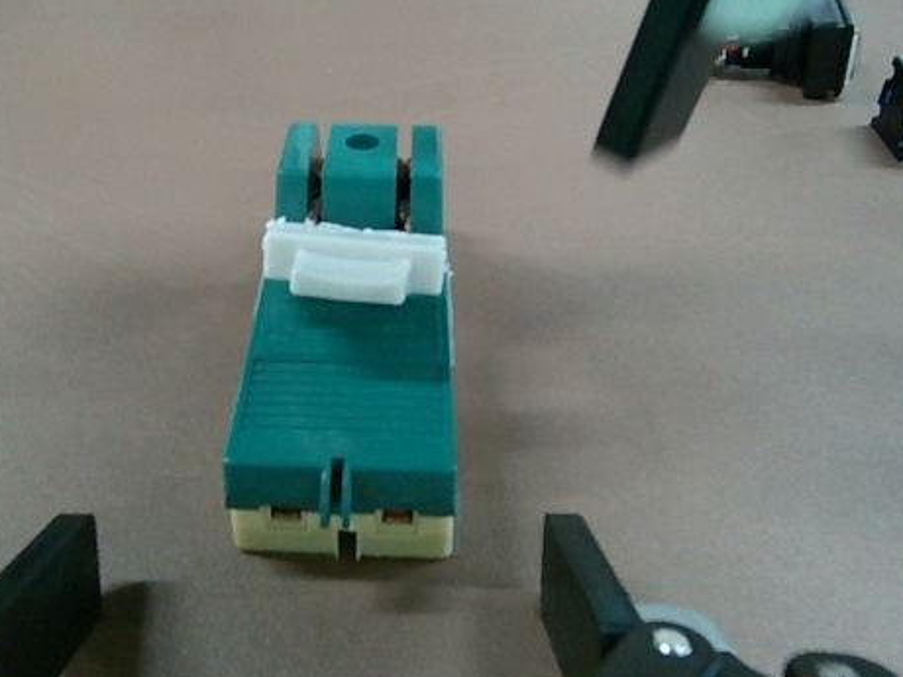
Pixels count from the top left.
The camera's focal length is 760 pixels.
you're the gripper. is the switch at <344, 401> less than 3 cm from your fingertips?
no
